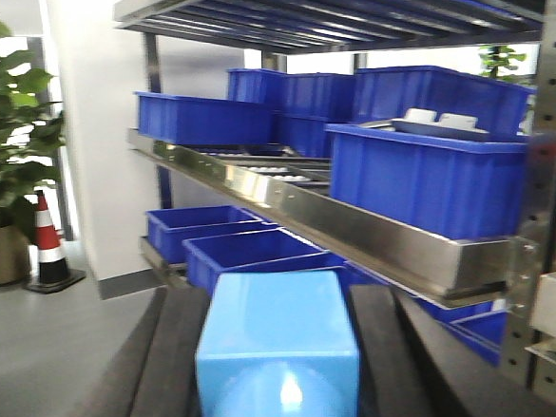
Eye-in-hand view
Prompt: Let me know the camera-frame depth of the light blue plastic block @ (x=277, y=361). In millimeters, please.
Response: Estimated at 86 millimeters.

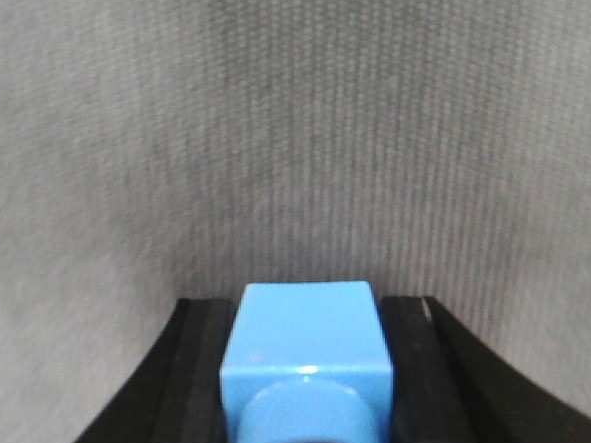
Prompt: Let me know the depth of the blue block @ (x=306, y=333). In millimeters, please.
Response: Estimated at 91 millimeters.

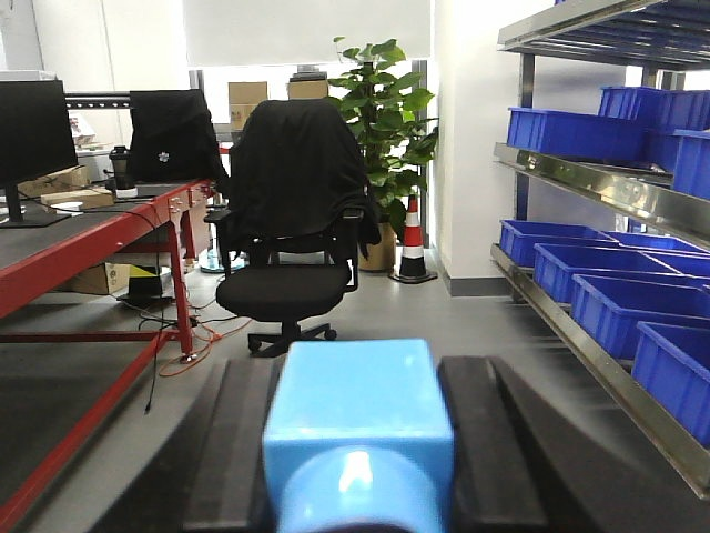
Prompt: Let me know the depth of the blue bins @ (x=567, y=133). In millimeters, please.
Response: Estimated at 2123 millimeters.

